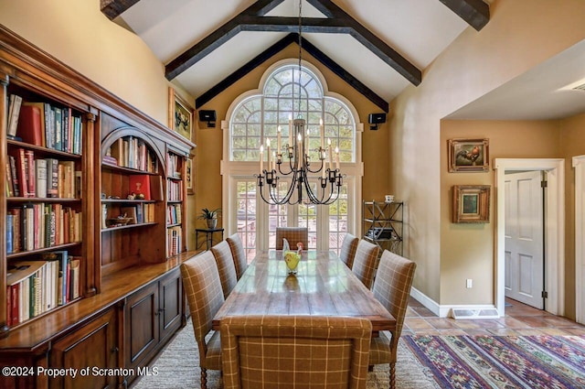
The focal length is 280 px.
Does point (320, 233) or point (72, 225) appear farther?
point (320, 233)

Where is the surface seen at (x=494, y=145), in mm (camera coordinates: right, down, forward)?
(2563, -616, 3604)

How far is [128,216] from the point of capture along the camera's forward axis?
2838 mm

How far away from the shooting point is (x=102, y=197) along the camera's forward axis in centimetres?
243

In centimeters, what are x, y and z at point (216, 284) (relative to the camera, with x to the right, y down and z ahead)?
(-58, 68, 216)

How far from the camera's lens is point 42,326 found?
1594mm

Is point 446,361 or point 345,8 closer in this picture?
point 446,361

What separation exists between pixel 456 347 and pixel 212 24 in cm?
463

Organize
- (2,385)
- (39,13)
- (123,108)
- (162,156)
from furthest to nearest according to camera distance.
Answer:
(162,156) → (123,108) → (39,13) → (2,385)

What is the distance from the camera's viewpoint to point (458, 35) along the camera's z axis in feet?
10.4

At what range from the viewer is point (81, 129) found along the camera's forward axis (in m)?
2.07

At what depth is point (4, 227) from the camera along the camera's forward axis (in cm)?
146

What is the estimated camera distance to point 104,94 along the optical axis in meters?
2.17

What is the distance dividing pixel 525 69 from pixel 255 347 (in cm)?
287

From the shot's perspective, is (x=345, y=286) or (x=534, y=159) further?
(x=534, y=159)

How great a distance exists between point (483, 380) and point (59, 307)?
320 centimetres

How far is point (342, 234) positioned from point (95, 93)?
412 centimetres

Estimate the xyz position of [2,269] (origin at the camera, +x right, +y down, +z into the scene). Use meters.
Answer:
(-1.48, 0.38, 1.45)

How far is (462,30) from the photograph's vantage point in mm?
3098

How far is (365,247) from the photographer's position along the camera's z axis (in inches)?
111

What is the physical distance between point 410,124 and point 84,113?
4062 mm

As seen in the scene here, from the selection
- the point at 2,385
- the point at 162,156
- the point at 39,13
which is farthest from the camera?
the point at 162,156

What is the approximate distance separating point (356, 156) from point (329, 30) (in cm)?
210
